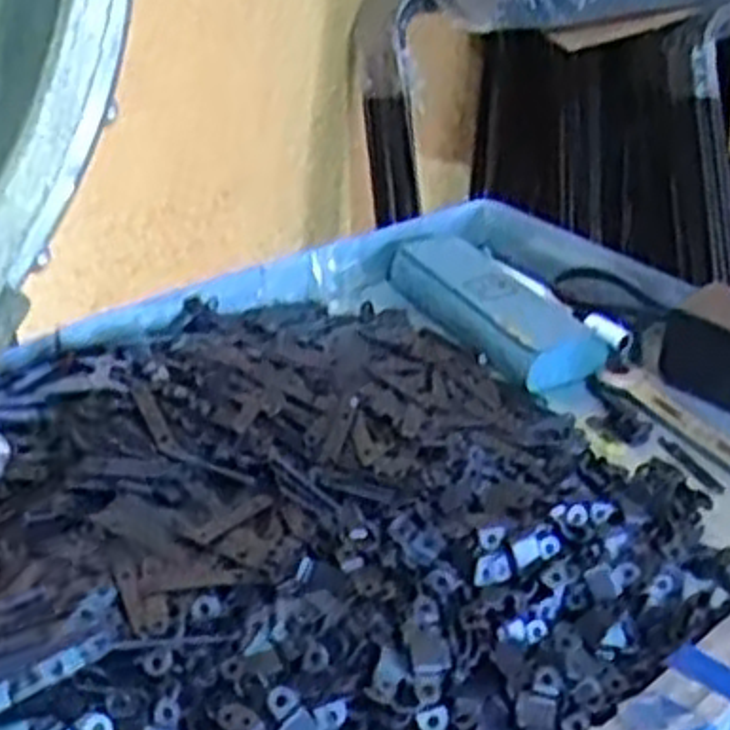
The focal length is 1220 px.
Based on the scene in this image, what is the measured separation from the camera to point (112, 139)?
1.536m

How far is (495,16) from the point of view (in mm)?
1447

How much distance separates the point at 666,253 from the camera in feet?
5.552

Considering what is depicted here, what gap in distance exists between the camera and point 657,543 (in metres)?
0.564

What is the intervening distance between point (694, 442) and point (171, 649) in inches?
12.75

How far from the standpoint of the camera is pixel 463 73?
1819mm

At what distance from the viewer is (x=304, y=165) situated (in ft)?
5.603

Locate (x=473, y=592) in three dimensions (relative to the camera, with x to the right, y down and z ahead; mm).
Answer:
(45, 93, 507)

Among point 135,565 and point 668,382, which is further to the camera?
point 668,382

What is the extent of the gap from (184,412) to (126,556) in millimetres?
96

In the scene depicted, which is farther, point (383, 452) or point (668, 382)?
point (668, 382)

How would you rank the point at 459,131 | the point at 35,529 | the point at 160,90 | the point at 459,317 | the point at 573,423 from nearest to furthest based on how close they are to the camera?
the point at 35,529 < the point at 573,423 < the point at 459,317 < the point at 160,90 < the point at 459,131

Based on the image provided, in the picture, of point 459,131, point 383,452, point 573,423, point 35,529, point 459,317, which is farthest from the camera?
point 459,131

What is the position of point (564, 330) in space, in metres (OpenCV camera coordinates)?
(0.120, -0.021, 0.735)

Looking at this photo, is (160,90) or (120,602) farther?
(160,90)

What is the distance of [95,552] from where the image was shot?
20.68 inches

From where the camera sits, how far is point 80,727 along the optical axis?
17.73 inches

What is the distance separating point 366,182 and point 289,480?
3.968ft

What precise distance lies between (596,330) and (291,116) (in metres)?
0.988

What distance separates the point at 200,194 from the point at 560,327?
38.70 inches

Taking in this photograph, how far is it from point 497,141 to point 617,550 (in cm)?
138.7

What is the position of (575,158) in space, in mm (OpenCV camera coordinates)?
(297, -291, 1701)

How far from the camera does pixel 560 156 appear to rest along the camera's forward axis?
5.614 ft
